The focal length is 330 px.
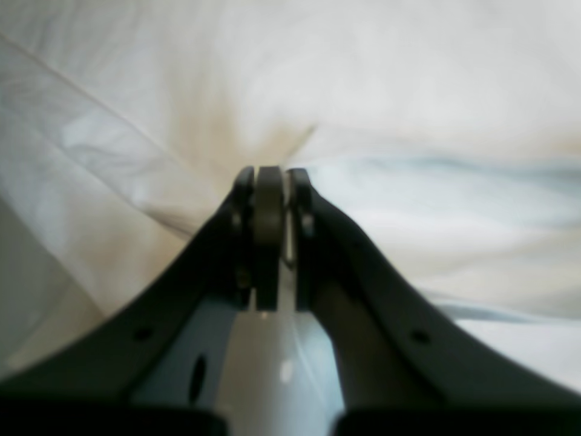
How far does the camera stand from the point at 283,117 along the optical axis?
197 millimetres

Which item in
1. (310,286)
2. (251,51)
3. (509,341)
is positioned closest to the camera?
(310,286)

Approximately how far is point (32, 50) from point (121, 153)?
15.8 cm

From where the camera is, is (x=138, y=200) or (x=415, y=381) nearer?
(x=415, y=381)

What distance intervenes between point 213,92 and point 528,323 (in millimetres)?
211

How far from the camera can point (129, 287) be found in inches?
8.08

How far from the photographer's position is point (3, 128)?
0.272 metres

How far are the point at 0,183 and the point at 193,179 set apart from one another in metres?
0.181

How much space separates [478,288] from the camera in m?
0.152

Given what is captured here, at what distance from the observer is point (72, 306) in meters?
0.215

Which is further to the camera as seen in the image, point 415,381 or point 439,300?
point 439,300

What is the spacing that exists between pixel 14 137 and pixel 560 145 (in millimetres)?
371

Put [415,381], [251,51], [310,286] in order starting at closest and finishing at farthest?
[415,381], [310,286], [251,51]

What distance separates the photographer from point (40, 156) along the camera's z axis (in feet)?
0.824

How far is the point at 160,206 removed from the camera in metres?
0.208

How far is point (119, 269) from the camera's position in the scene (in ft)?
0.691

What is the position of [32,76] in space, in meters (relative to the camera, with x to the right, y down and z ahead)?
(-0.220, -0.121, 0.274)

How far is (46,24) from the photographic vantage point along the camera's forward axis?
282 millimetres

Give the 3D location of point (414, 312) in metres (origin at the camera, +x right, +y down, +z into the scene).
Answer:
(0.023, 0.018, 0.064)

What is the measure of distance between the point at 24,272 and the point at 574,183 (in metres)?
0.335

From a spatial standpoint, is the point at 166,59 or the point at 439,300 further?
the point at 166,59

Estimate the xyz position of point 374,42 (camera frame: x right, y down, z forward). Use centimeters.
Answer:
(4.8, -10.0, 19.0)

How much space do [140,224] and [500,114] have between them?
213mm
